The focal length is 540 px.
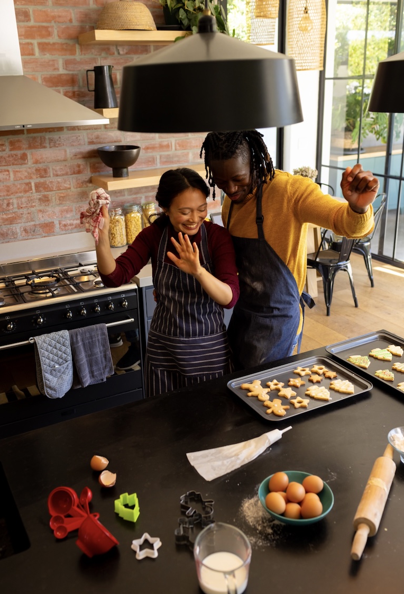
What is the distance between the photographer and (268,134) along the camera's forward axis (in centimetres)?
556

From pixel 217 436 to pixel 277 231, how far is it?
0.73 metres

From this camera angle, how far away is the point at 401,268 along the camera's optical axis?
541cm

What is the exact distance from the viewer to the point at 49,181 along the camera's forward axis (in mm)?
3043

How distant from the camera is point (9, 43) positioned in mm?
2607

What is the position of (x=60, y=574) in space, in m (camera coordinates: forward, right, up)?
(1.08, -0.29, -0.56)

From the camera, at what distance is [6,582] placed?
1.07 m

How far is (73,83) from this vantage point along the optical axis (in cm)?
297

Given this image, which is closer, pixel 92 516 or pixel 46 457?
pixel 92 516

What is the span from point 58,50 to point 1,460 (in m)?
2.30

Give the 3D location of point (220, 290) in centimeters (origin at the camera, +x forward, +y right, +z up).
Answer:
(173, 6, 2)

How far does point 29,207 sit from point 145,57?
2282 mm

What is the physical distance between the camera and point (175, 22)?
2990 mm

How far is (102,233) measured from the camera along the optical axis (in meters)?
1.83

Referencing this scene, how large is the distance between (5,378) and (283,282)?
1533 millimetres

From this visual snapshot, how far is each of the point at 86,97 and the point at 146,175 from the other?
542 millimetres

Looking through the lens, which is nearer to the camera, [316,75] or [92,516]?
[92,516]

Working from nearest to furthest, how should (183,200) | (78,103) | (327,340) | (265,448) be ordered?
(265,448) < (183,200) < (78,103) < (327,340)

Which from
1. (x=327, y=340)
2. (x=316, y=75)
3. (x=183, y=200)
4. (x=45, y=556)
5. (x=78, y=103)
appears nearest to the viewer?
(x=45, y=556)

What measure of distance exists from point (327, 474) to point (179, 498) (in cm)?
37

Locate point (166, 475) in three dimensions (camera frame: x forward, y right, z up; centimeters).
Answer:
(134, -9, -45)

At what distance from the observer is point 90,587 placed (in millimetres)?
1048

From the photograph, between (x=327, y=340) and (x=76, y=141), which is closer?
(x=76, y=141)
